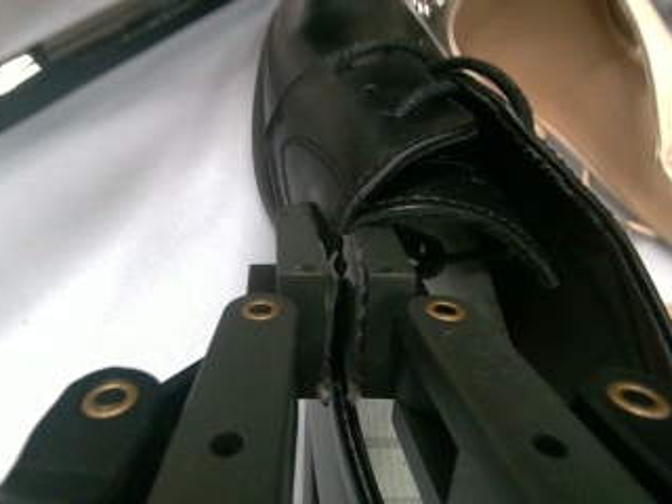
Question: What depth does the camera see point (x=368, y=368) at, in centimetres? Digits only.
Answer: 9.1

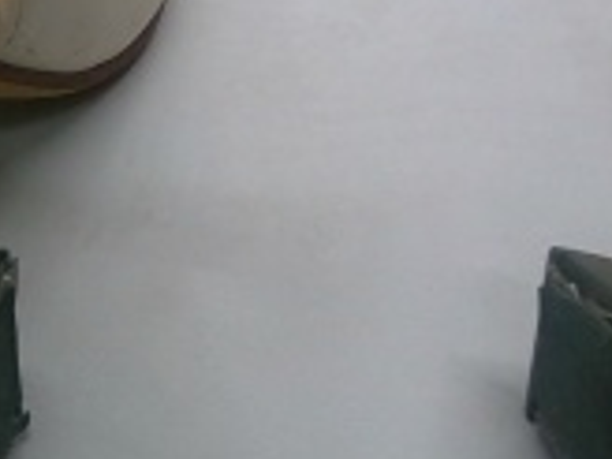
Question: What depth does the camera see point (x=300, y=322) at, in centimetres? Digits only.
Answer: 11.9

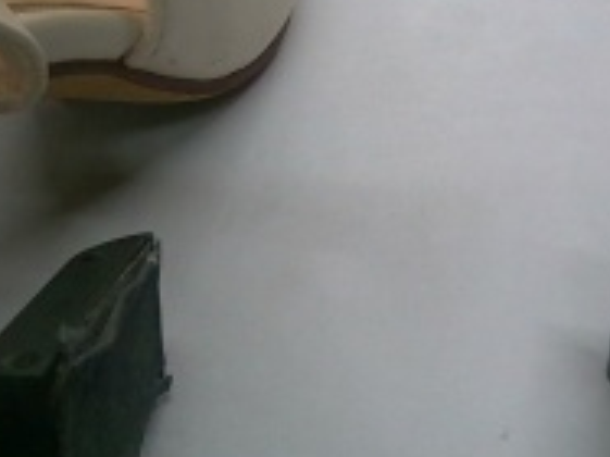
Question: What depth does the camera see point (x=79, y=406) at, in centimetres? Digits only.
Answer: 6.6

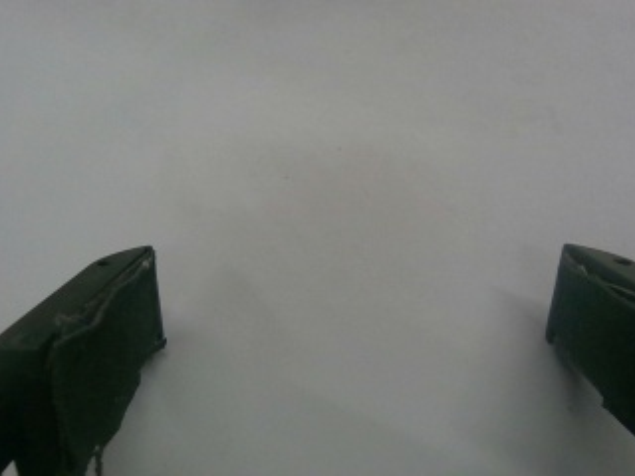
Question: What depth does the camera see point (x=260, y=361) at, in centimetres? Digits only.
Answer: 10.7

